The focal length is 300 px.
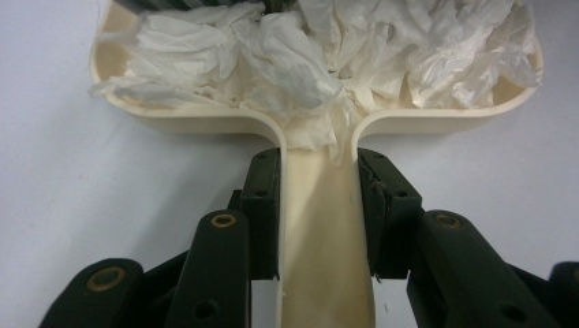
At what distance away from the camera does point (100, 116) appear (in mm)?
141

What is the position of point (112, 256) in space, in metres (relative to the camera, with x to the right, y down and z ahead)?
(-0.076, 0.040, 0.127)

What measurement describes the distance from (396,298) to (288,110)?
0.09 m

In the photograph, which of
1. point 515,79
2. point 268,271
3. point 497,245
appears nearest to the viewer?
point 268,271

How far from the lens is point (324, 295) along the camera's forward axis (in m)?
0.08

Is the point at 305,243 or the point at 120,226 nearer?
the point at 305,243

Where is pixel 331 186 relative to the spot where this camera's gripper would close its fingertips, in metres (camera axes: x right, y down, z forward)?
(0.004, 0.000, -0.019)

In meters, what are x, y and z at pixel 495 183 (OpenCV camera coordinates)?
(0.093, 0.009, 0.133)

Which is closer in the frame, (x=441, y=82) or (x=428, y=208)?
(x=441, y=82)

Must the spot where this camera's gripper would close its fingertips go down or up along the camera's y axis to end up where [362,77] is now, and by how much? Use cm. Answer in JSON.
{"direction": "up", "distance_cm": 3.8}

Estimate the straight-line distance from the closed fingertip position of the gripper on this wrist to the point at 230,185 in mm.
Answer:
41

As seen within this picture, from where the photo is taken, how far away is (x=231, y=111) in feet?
0.29

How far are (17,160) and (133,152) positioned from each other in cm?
5.3

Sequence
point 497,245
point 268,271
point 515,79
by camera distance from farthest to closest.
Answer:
1. point 497,245
2. point 515,79
3. point 268,271

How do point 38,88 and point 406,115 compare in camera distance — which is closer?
point 406,115

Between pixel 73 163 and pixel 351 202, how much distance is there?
12.8cm

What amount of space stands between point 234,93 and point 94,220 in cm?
8.8

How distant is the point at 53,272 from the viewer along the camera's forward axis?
12.6 centimetres

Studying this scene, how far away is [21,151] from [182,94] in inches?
3.93

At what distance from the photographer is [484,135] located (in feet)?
0.45

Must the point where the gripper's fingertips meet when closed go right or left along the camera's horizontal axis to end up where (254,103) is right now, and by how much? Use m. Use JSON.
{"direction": "left", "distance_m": 0.021}

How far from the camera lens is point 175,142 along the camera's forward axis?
13.8 centimetres

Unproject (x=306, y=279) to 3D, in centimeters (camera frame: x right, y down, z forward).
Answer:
(0.5, 3.3, 8.4)

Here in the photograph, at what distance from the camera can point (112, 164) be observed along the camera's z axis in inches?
5.36

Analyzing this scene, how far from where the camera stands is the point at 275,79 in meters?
0.09

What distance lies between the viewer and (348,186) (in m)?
0.09

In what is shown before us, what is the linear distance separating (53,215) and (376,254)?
0.453 feet
